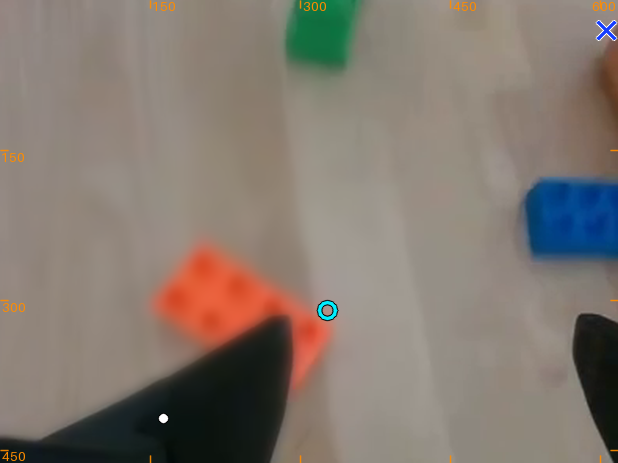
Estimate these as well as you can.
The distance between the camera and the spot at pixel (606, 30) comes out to 28.0 centimeters.
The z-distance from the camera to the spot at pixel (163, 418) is 6.6 centimeters.
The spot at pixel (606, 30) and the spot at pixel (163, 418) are 32.1 centimeters apart.
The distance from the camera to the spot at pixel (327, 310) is 21.4 centimeters.
